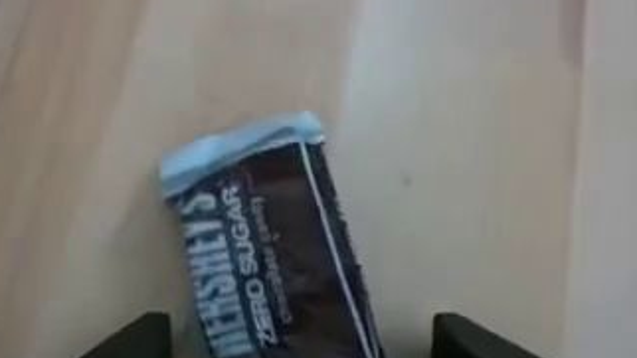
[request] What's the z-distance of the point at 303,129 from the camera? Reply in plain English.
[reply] 10.5 cm from the camera.
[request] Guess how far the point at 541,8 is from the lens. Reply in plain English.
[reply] 13.6 cm.
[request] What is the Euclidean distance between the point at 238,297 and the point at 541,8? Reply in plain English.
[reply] Somewhere around 8.6 cm.
